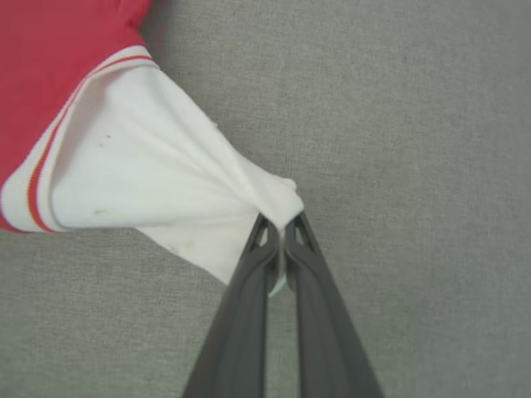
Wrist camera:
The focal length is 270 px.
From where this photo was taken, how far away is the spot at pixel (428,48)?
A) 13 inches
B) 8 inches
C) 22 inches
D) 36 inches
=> B) 8 inches
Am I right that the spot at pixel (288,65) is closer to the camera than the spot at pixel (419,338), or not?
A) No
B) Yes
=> A) No
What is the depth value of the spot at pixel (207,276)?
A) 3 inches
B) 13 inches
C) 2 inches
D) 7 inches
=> D) 7 inches
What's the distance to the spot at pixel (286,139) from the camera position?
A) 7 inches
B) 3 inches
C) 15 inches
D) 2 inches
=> A) 7 inches
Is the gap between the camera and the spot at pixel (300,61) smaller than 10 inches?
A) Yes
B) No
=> A) Yes
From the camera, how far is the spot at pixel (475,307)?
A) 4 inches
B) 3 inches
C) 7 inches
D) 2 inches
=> C) 7 inches
